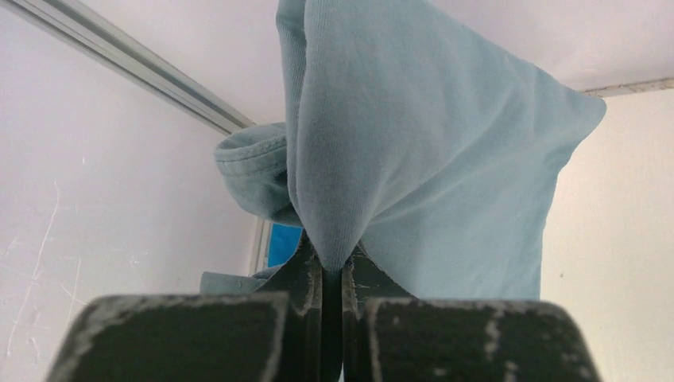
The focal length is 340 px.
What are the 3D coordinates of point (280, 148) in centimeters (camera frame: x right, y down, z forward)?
(-2.1, -1.5, 12.0)

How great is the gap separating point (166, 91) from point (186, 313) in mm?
439

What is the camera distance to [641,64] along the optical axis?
1.026 ft

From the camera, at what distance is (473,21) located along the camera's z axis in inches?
11.17

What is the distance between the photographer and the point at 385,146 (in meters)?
0.114

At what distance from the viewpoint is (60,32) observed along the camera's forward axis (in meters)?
0.316

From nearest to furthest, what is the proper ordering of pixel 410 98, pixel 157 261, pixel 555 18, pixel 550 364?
pixel 550 364, pixel 410 98, pixel 555 18, pixel 157 261

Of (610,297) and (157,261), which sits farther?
(157,261)

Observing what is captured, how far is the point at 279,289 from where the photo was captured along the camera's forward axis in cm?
8.2

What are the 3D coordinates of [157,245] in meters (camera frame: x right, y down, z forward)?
(-0.216, 0.064, 0.404)

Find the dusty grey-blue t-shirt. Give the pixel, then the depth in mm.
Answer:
(430, 159), 138 mm

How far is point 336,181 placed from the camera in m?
0.102

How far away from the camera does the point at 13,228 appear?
11.34 inches

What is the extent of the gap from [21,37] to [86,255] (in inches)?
7.98

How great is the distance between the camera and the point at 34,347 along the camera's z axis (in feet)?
0.981

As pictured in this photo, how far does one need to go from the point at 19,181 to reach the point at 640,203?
0.552 metres

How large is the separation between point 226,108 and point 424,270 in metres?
0.396

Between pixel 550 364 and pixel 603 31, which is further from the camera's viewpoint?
pixel 603 31
